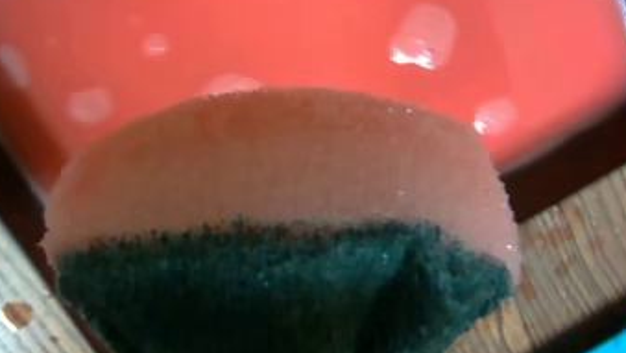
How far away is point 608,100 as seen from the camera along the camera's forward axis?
27.9 cm

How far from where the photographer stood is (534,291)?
0.306 m

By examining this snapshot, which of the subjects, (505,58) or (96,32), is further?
(505,58)

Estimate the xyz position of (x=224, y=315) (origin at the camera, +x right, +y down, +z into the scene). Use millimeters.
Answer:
(-10, 15, 66)

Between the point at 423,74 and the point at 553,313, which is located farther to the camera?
the point at 553,313

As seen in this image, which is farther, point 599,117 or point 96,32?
point 599,117

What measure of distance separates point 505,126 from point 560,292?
0.321 ft

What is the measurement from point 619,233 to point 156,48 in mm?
241

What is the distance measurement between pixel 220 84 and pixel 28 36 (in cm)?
7.4

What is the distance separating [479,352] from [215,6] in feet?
0.691

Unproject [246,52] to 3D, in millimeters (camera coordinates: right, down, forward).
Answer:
(-27, -49, 239)

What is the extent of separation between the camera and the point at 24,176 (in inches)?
8.95

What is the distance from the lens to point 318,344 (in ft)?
0.222

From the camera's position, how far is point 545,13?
263 millimetres

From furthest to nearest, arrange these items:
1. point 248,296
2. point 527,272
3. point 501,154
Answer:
point 527,272 → point 501,154 → point 248,296

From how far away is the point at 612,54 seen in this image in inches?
10.80

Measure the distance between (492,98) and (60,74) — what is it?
0.179 m

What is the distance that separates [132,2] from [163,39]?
0.058 feet

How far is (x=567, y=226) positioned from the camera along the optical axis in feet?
0.988

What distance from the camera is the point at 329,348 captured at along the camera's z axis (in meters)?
0.068

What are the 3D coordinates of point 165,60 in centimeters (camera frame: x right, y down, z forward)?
(-5.8, -4.5, 23.2)

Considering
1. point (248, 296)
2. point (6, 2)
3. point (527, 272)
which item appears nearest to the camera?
point (248, 296)

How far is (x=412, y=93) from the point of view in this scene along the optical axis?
25.9 cm
